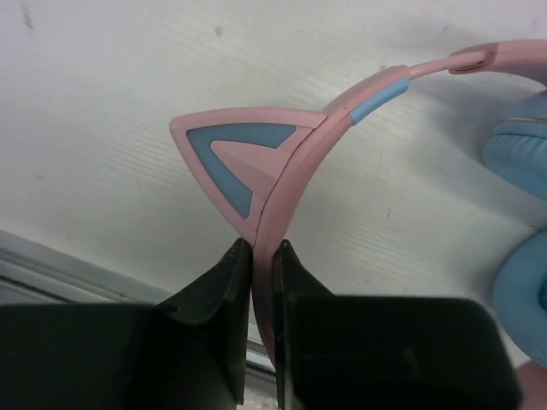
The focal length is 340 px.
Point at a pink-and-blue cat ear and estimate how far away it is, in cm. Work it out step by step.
Location: (236, 149)
Endpoints: (180, 117), (280, 174)
Apparent size = sqrt((280 - 180)^2 + (174 - 117)^2) = 115 px
Physical size ≈ 4.0 cm
Distance = focal length * physical size / apparent size = 340 * 4.0 / 115 = 11.8 cm
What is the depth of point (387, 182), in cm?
19.4
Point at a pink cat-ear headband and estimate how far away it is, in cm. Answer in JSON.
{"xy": [253, 158], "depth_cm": 11.7}
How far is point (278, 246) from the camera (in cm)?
12.6
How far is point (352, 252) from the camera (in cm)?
20.4
